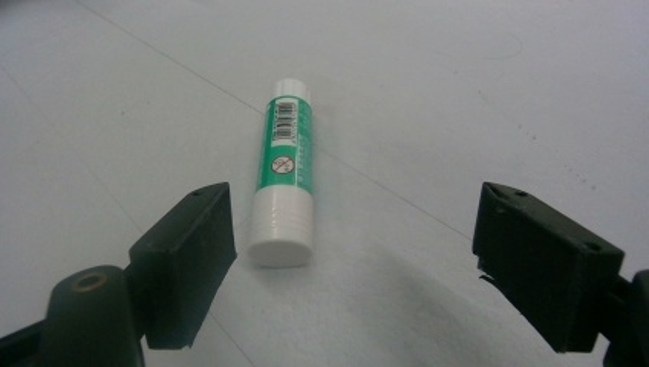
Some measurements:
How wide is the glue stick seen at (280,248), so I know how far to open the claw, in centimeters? 2.2 cm
